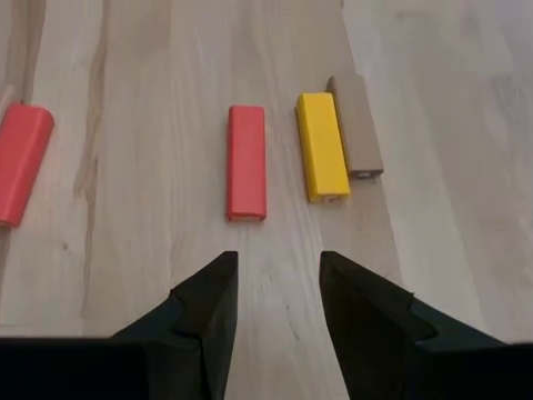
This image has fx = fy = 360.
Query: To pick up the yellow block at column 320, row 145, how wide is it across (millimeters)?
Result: 27 mm.
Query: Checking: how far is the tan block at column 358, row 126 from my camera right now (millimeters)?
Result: 241 mm.
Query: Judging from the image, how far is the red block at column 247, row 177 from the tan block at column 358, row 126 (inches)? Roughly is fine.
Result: 3 in.
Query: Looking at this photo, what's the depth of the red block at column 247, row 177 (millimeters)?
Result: 221 mm.
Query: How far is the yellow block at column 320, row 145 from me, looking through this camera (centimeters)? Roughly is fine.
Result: 23 cm.
